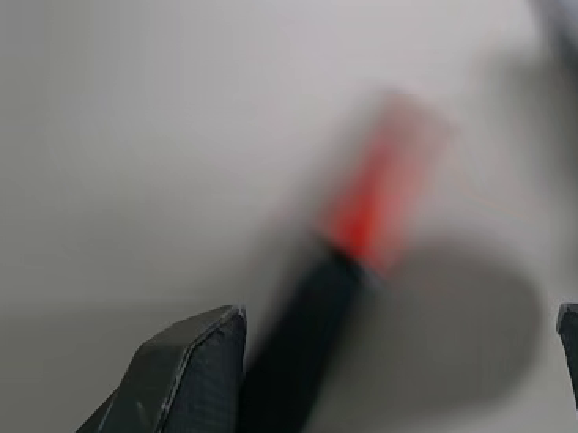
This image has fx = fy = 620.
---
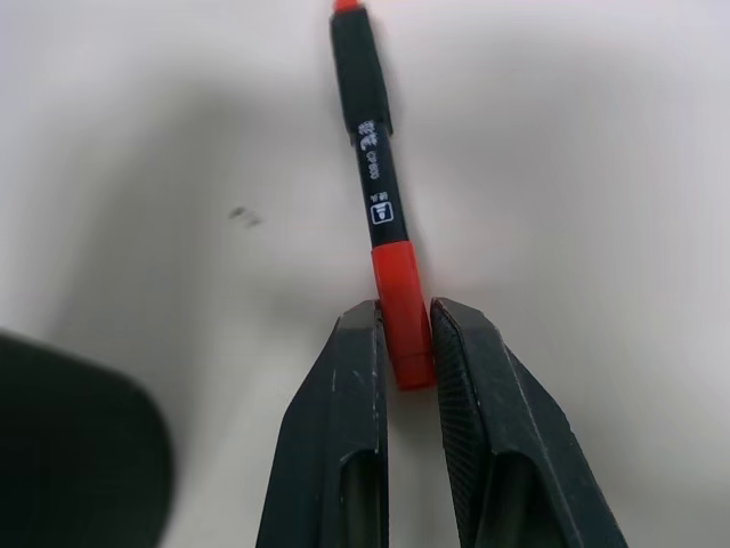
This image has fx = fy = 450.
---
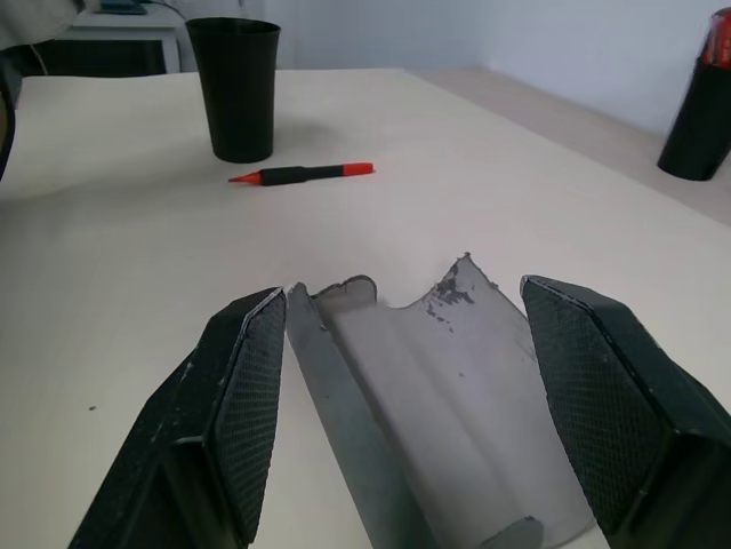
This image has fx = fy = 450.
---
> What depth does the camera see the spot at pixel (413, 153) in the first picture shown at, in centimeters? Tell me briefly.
Maybe 10.6 cm.
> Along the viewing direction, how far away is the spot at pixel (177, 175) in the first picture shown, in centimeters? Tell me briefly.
I'd say 10.8 cm.
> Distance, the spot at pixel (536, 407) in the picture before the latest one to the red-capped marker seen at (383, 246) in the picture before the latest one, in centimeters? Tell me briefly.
Approximately 5.2 cm.
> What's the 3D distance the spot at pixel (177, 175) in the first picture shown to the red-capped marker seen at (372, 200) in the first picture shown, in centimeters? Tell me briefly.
3.3 cm
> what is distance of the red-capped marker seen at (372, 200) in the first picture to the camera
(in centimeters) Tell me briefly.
Close to 10.5 cm.
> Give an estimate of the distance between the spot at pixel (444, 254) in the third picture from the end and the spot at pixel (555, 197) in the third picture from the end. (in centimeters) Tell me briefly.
Straight line: 2.1 cm.
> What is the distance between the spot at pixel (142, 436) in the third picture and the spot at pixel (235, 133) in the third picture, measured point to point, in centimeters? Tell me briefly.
Just about 39.6 cm.
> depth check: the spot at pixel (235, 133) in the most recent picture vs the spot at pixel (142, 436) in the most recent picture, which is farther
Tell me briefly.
It would be the spot at pixel (235, 133) in the most recent picture.
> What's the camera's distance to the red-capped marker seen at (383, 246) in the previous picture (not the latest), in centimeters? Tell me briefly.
It's about 10.5 cm away.
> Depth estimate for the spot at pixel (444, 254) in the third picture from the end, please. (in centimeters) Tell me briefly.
Maybe 10.3 cm.
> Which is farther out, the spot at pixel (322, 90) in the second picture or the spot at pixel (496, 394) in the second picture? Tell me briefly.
The spot at pixel (322, 90) in the second picture is further away.
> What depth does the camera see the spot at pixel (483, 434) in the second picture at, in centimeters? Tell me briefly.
Estimated at 6.1 cm.
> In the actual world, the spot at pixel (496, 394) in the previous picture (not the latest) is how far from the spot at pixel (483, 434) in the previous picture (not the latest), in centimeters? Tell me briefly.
About 0.7 cm.
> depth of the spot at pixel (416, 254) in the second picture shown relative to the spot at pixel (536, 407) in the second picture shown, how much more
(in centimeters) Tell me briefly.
Just about 4.1 cm.
